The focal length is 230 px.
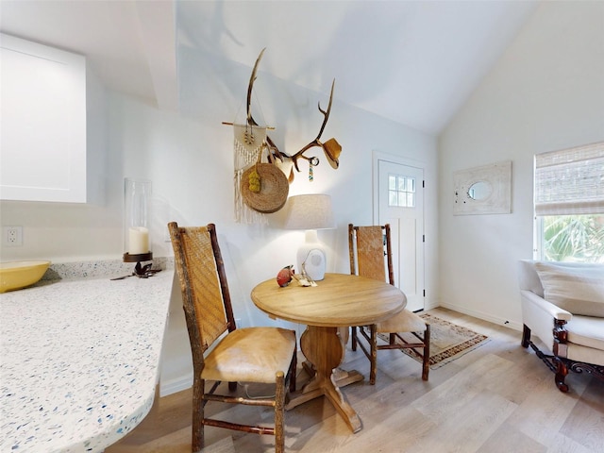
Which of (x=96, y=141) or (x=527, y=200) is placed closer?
(x=96, y=141)

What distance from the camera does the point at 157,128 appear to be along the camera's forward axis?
1.61 metres

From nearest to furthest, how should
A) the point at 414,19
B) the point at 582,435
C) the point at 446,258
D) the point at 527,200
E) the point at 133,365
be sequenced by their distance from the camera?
the point at 133,365, the point at 582,435, the point at 414,19, the point at 527,200, the point at 446,258

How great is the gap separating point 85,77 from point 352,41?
6.35ft

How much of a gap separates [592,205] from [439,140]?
1.70 m

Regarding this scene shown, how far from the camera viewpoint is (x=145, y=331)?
0.67 meters

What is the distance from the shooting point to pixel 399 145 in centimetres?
285

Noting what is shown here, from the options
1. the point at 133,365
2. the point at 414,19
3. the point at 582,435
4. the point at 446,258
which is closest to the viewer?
the point at 133,365

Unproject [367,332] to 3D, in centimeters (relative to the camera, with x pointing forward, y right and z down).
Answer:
(217, 62, 101)

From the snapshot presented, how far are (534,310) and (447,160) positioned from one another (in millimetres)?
2015

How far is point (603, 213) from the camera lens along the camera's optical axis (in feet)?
6.51

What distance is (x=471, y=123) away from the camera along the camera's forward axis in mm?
2855

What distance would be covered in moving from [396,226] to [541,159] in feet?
5.04

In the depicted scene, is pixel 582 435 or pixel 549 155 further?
pixel 549 155

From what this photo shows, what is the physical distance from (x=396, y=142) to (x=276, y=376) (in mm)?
2801

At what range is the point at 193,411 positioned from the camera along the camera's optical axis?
1145 millimetres

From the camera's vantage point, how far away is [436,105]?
278 cm

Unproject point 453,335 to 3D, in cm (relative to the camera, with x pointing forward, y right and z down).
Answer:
(236, 157, 113)

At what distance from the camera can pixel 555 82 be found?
221cm

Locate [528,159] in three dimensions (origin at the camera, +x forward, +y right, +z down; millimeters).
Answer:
(2404, 2388, -713)

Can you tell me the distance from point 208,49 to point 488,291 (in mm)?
3766

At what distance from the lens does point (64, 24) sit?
104 cm

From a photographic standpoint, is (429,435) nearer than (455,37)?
Yes
